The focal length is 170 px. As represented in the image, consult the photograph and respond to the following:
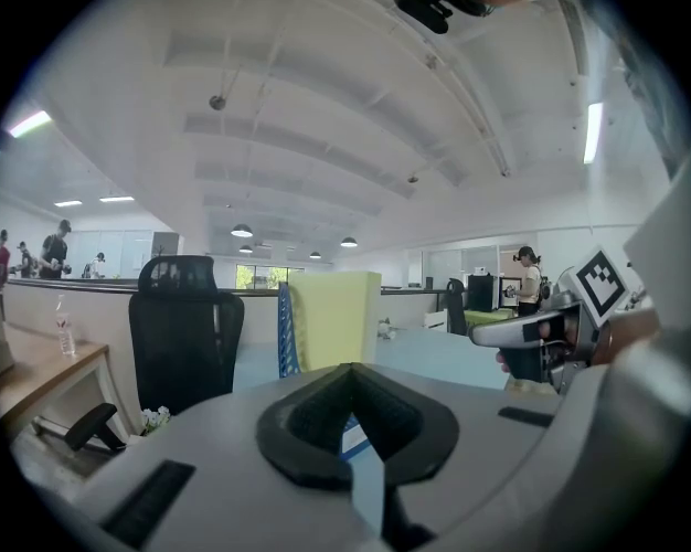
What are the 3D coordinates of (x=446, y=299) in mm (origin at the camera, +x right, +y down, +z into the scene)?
(1051, 247, 1565)

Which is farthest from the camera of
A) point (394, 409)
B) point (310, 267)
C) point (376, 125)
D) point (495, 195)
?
point (310, 267)

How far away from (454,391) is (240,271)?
6091 mm

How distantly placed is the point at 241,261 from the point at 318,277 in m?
6.144

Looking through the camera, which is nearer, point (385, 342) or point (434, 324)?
point (385, 342)

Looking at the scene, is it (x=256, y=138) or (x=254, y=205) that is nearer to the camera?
(x=256, y=138)

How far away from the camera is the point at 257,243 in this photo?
17.891ft

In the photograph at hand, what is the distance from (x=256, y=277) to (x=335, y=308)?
5753mm

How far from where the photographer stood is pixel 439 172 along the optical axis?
9.796 feet

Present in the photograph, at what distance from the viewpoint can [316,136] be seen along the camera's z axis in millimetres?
2546

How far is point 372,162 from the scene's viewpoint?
321.7 centimetres

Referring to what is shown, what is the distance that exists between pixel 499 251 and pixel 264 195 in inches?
252.48

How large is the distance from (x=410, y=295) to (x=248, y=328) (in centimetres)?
112.5

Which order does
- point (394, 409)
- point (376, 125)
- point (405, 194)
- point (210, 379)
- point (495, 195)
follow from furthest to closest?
point (405, 194), point (495, 195), point (376, 125), point (210, 379), point (394, 409)

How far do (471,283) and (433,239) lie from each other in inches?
89.75

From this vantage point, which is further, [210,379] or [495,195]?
[495,195]

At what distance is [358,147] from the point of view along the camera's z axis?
280.4 cm

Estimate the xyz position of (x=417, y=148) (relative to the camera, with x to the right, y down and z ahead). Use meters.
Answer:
(1.314, -2.354, 2.478)

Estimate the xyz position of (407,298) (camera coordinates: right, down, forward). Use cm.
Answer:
(48.6, 17.7, 124.4)

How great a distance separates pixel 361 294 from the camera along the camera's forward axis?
0.226 meters

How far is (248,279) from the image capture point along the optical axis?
5.113m

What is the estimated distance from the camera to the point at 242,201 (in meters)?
3.980

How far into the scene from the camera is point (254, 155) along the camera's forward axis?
2770 mm
